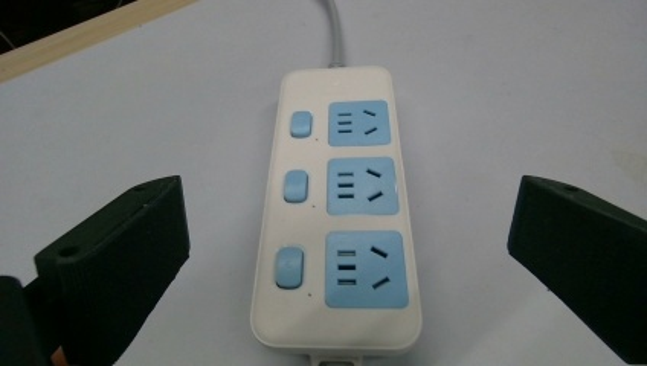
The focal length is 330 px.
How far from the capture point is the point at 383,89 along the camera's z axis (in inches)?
7.92

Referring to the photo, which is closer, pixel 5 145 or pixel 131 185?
pixel 131 185

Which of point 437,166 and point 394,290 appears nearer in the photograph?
point 394,290

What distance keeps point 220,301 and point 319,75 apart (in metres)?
0.146

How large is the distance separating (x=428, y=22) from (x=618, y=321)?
270 millimetres

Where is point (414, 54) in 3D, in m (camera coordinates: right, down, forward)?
(0.071, -0.101, 0.259)

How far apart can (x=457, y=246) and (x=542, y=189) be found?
10.0 centimetres

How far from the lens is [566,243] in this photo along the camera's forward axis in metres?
0.076

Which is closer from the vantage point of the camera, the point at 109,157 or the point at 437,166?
the point at 437,166

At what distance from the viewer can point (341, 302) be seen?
13.6 centimetres

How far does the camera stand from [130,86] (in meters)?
0.272

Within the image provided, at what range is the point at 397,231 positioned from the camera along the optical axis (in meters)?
0.150

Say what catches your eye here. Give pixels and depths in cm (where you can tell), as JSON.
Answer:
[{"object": "small blue switch", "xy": [292, 267], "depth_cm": 14.5}, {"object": "white power strip", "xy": [341, 214], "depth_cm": 15.8}, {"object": "grey cord", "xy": [337, 40]}]

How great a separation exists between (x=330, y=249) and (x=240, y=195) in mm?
81

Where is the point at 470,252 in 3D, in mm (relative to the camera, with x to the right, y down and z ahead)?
(77, 36, 172)

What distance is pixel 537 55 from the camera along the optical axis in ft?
0.808

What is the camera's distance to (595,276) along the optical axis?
71 millimetres

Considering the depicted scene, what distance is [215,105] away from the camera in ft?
0.817
